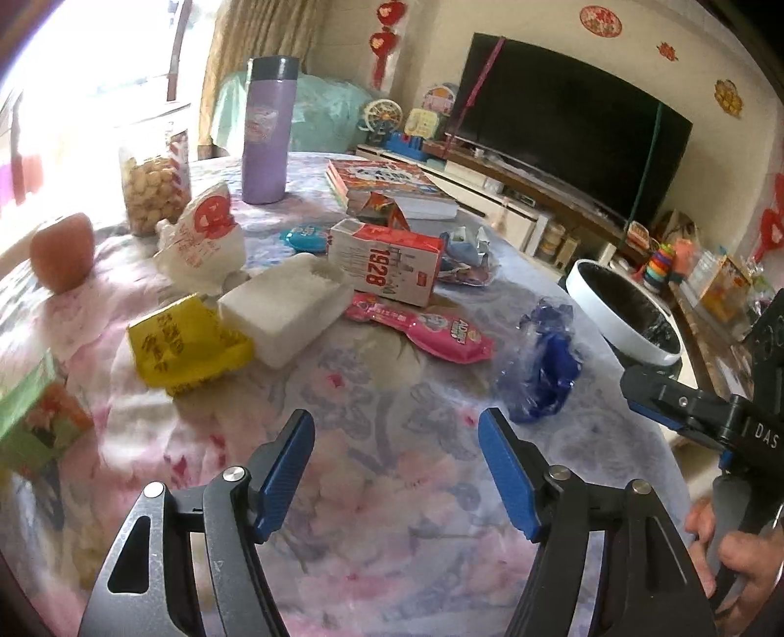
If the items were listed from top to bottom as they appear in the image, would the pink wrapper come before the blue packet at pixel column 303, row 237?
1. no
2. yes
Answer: 1.
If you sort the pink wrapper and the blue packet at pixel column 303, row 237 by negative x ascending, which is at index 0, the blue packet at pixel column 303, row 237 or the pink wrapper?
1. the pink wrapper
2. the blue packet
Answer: 1.
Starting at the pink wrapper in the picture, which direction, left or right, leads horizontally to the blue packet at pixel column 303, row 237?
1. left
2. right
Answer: 1.
